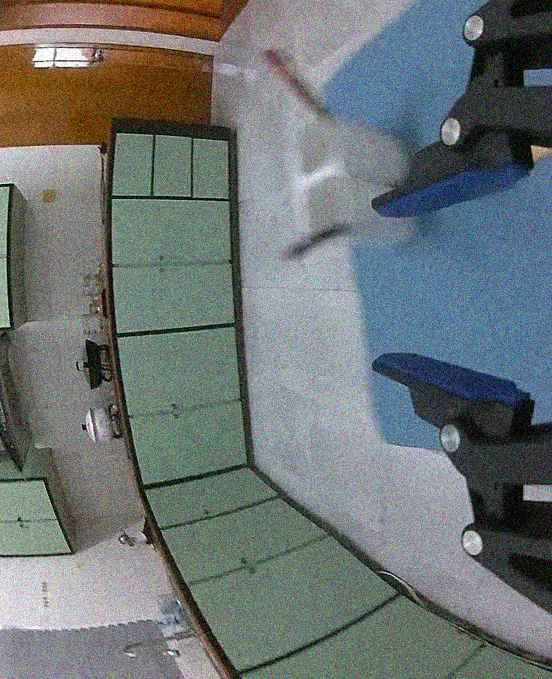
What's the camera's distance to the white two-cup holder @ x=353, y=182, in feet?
1.1

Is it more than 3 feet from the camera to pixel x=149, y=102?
yes

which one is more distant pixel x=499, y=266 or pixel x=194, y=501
pixel x=194, y=501

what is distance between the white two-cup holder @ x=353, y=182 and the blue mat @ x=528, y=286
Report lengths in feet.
0.7

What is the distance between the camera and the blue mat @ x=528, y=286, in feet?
0.9

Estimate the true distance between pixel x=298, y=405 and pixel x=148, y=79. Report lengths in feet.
8.2

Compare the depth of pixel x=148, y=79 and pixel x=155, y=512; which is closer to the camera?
pixel x=155, y=512

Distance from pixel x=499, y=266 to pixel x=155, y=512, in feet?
6.6

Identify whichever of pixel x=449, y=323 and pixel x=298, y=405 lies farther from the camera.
pixel x=298, y=405

